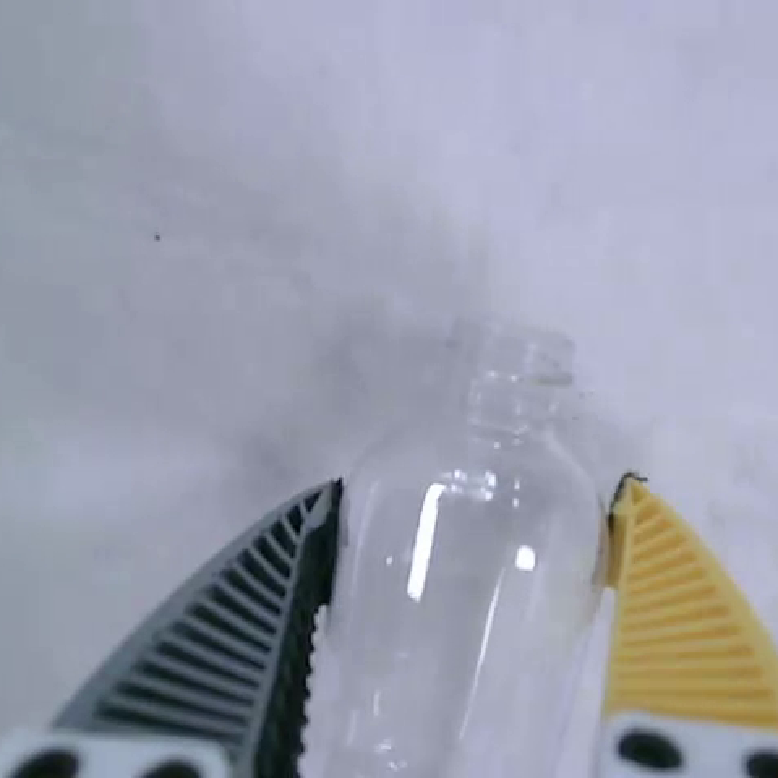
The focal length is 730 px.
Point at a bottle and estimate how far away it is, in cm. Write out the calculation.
Position in the image: (469, 584)
Edges: (343, 539), (602, 573)
Size in the image = √((602 − 343)² + (573 − 539)²) = 261 px
Physical size ≈ 4.2 cm
Distance = focal length × physical size / size in the image = 730 × 4.2 / 261 = 11.7 cm
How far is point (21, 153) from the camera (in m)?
0.124
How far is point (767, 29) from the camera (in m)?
0.120
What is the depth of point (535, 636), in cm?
11.6
